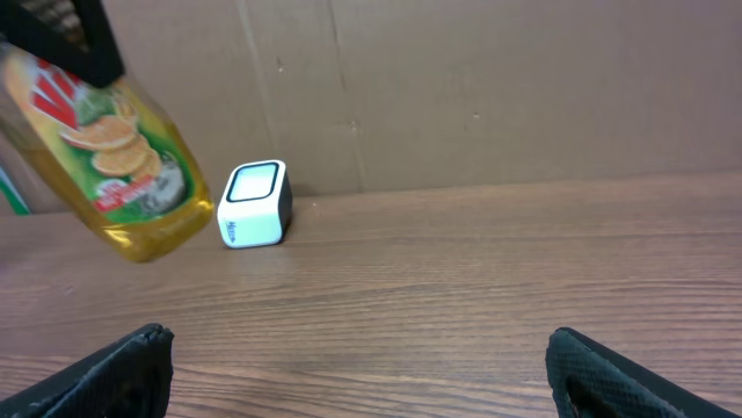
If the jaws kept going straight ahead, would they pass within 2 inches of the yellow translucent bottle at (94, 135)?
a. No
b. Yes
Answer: a
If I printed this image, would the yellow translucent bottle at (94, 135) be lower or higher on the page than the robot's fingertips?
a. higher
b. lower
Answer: a
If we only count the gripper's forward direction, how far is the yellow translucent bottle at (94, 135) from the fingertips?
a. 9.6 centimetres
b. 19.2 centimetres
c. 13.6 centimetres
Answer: a
